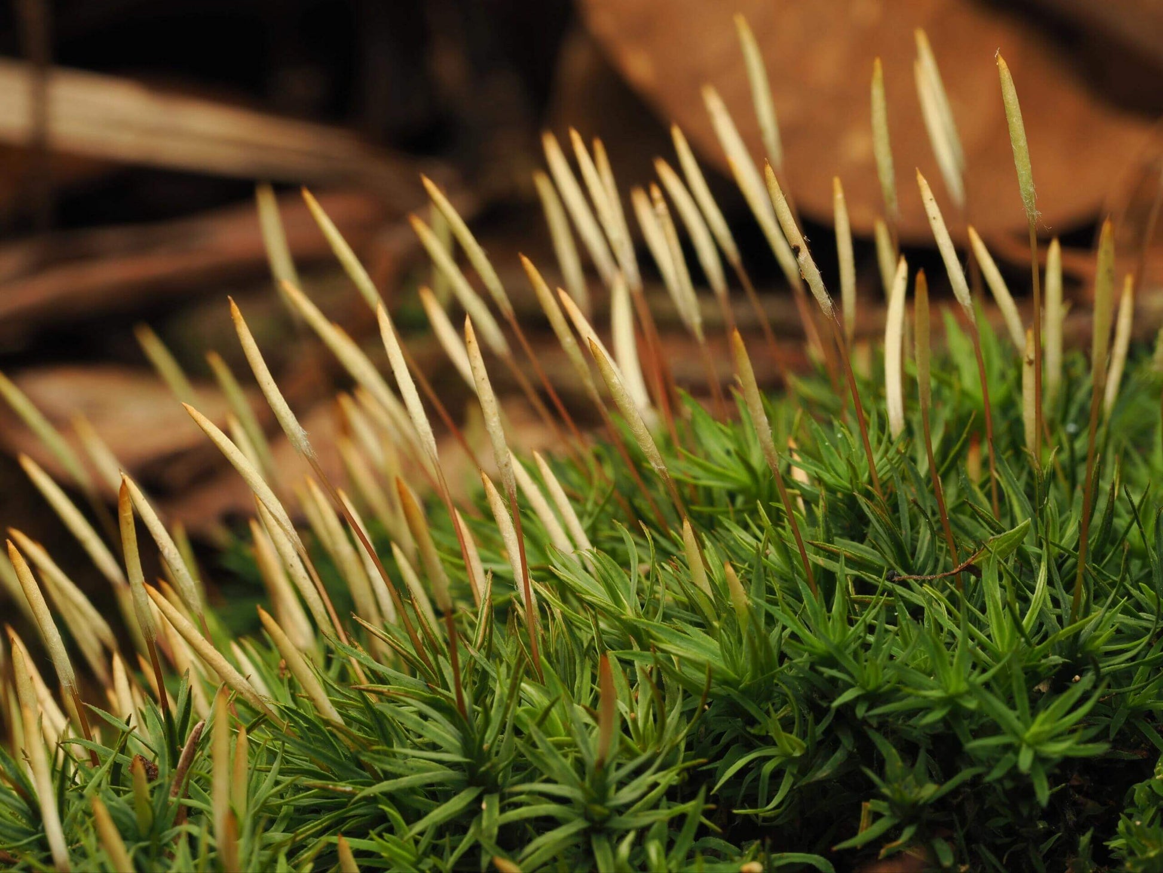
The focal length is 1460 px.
the thin wiry stalk seen at (1032, 222) longest dimension:
1.9 cm
line length the thin wiry stalk seen at (1032, 222) to the pale yellow capsule seen at (896, 350):
1.2 cm
depth of the pale yellow capsule seen at (896, 350):
7.8 cm
